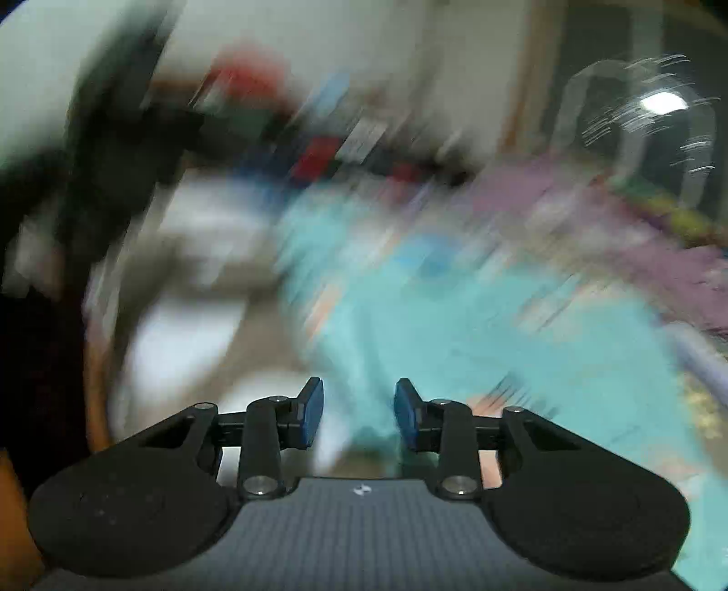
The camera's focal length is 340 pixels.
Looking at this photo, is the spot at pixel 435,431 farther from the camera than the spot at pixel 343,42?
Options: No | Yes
No
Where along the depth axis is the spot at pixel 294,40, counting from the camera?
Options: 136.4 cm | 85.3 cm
136.4 cm
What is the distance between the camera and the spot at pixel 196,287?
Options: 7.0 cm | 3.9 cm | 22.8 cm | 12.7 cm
22.8 cm
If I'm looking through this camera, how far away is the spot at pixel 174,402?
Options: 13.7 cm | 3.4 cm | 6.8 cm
13.7 cm
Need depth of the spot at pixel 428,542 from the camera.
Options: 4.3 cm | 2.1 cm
4.3 cm
